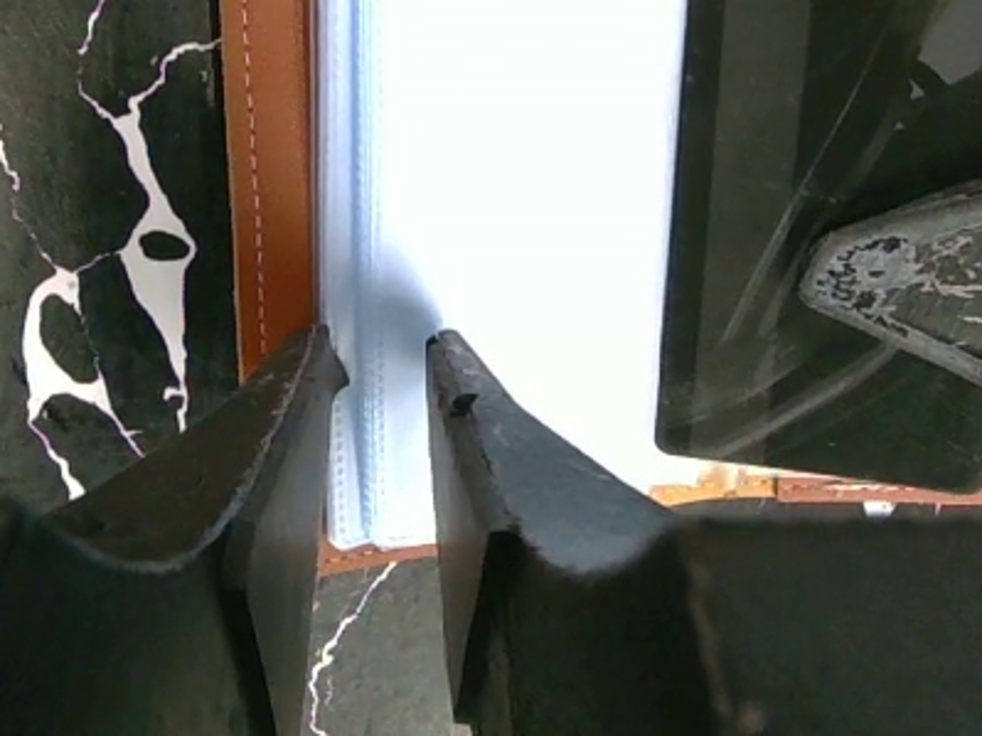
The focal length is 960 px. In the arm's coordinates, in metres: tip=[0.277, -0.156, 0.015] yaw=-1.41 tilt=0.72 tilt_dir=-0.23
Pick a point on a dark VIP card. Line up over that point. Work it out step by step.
Dark VIP card: at (845, 94)
Where the gripper would land: (371, 348)
Error right in the image ≈ 0.074 m
Error up in the image ≈ 0.041 m
Image right, in the arm's axes = (cos(yaw), sin(yaw)) = (cos(-1.41), sin(-1.41)) = (0.160, -0.987)
Image up, in the arm's axes = (-sin(yaw), cos(yaw)) = (0.987, 0.160)
Move = error right × image right + error up × image up = 0.074 × (0.160, -0.987) + 0.041 × (0.987, 0.160) = (0.052, -0.066) m
Target = tip + move = (0.277, -0.156) + (0.052, -0.066) = (0.329, -0.222) m
Length of the move = √(0.052² + (-0.066)²) = 0.084 m
Lined up before the move (within 0.02 m)? 0.084 ≥ 0.02, so no
